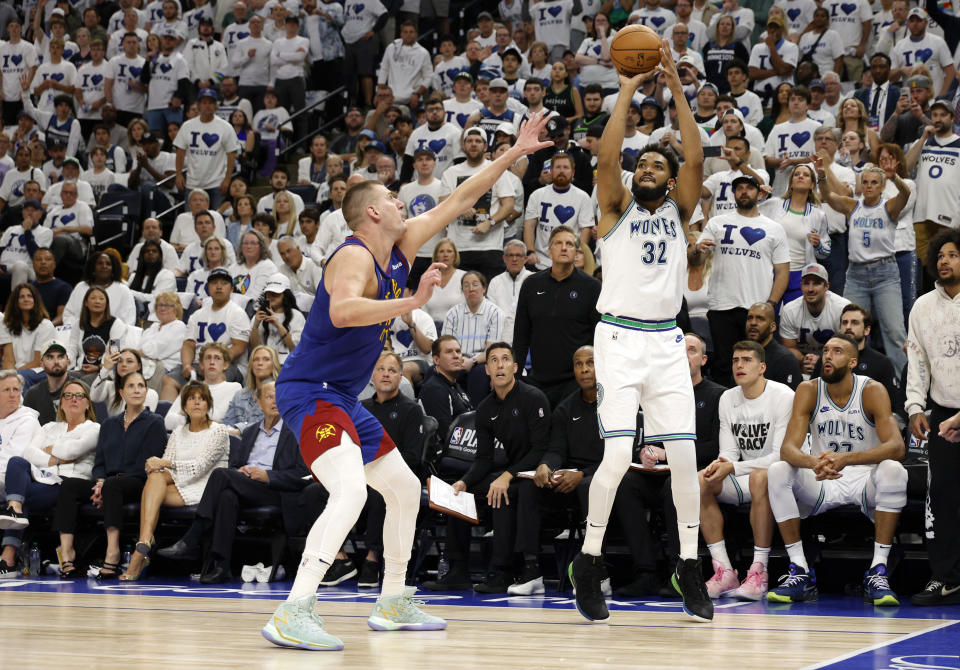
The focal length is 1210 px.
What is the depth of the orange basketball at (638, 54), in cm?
607.4
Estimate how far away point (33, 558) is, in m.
10.352
